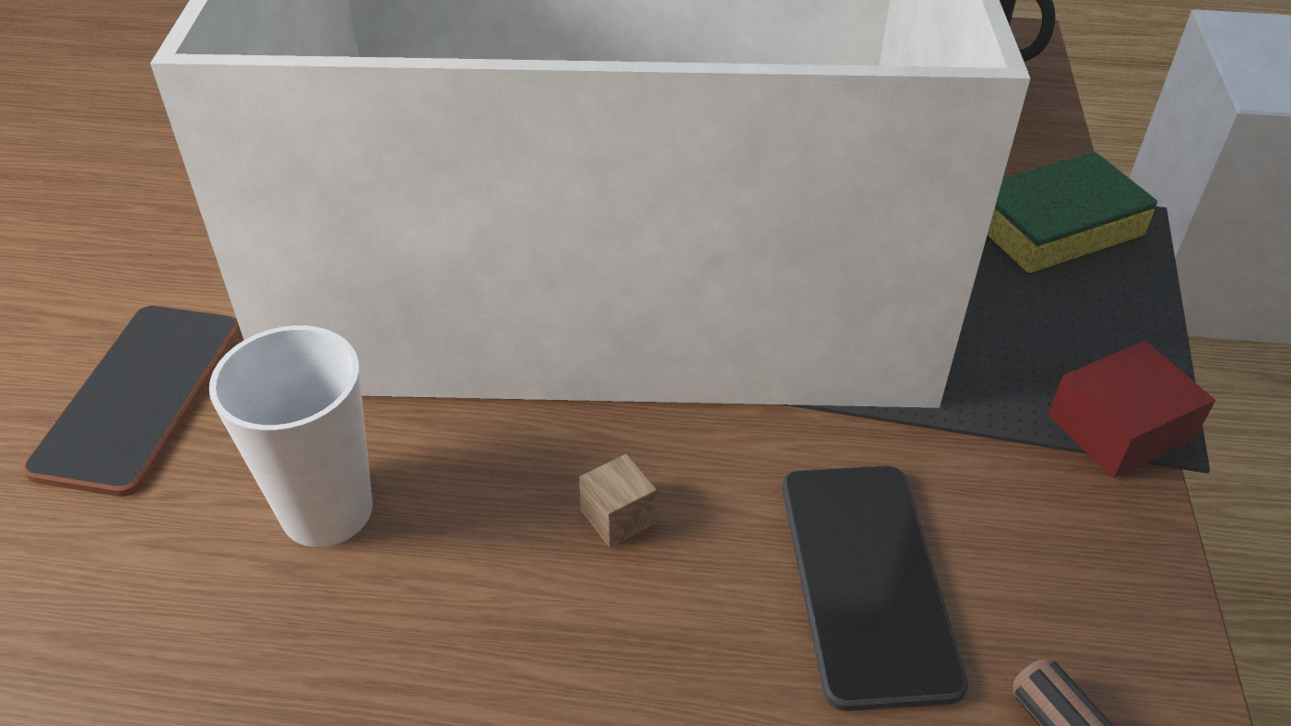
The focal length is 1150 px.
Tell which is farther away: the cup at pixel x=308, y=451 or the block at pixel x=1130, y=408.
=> block
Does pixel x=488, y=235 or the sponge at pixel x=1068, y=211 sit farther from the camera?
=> sponge at pixel x=1068, y=211
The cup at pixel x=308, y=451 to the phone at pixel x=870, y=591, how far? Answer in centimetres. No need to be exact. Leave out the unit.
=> 28
